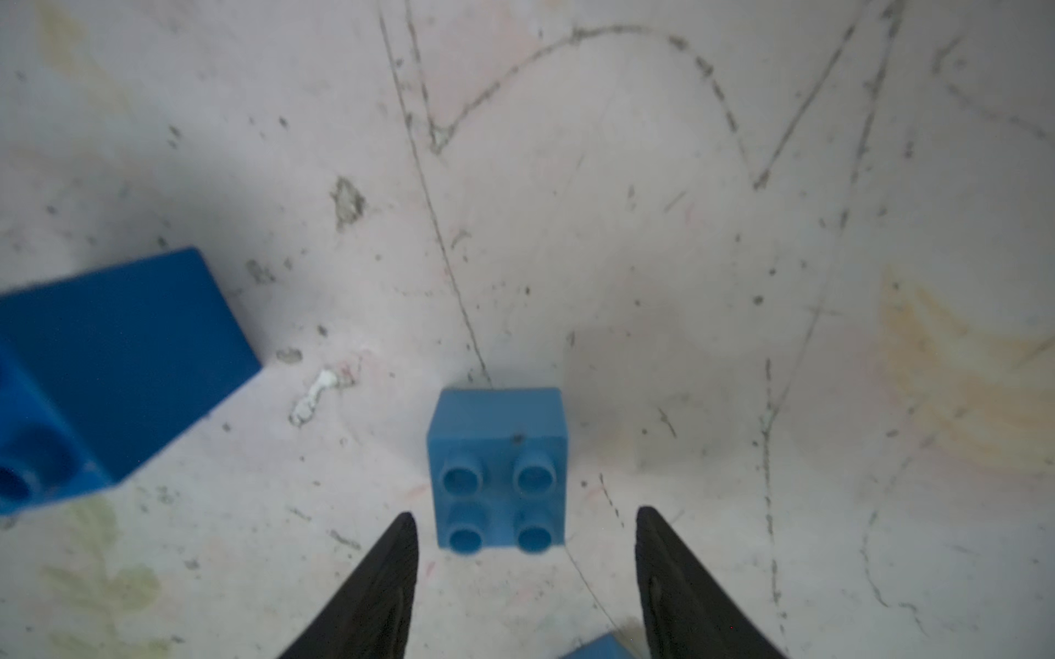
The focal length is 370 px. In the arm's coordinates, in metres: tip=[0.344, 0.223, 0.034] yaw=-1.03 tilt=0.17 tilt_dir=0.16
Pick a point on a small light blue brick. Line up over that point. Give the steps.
Small light blue brick: at (498, 456)
Spot straight below the gripper: (525, 534)
Offset right in the picture: about -0.007 m
Offset up in the picture: about 0.026 m
Picture right, in the arm's axes = (cos(yaw), sin(yaw)) = (cos(-1.03), sin(-1.03)) = (0.515, -0.857)
Picture up, in the arm's axes = (-sin(yaw), cos(yaw)) = (0.857, 0.515)
Move = offset right * picture right + offset up * picture up = -0.007 * (0.515, -0.857) + 0.026 * (0.857, 0.515) = (0.019, 0.019) m
New position = tip + move = (0.344, 0.223) + (0.019, 0.019) = (0.363, 0.242) m
Distance to move = sqrt(0.019^2 + 0.019^2) = 0.027 m
Already lined up (within 0.02 m)? 0.027 >= 0.02, so no
